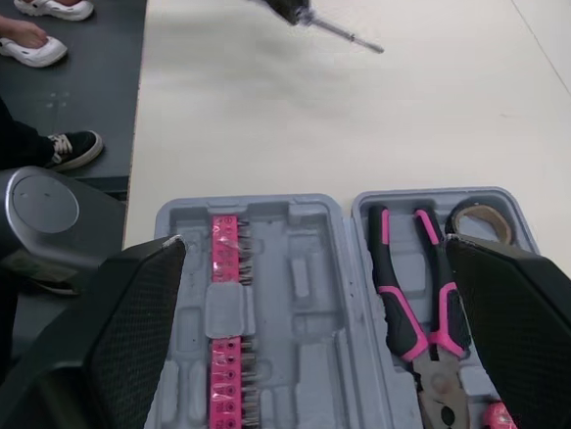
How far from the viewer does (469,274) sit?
3.55 inches

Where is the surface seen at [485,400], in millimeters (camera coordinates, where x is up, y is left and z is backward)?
(-104, -111, -211)

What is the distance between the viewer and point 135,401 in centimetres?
6.9

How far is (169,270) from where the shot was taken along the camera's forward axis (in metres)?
0.090

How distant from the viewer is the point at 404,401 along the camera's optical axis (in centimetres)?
20.2

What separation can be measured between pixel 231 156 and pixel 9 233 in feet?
0.622

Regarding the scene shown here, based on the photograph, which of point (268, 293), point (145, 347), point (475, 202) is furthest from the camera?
point (475, 202)

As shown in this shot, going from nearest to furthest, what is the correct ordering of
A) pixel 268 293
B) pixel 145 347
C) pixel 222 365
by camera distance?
pixel 145 347, pixel 222 365, pixel 268 293

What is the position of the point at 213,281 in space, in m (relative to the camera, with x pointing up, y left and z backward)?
(-0.039, 0.042, -0.225)

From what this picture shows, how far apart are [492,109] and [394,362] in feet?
0.819

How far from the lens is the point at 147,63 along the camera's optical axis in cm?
33.8

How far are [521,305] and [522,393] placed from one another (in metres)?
0.017

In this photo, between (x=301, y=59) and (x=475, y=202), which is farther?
(x=301, y=59)

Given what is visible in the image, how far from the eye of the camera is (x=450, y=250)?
0.329 feet

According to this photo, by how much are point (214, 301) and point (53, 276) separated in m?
0.209

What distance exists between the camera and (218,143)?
296 millimetres

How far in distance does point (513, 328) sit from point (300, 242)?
7.02 inches

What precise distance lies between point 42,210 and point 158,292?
30.3 cm

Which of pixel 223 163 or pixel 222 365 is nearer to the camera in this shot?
pixel 222 365

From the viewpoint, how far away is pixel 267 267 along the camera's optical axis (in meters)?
0.240

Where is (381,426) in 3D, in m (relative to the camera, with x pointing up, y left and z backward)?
(-0.108, -0.049, -0.193)

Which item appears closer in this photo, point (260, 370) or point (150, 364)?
point (150, 364)

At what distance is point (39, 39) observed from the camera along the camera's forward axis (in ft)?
4.403
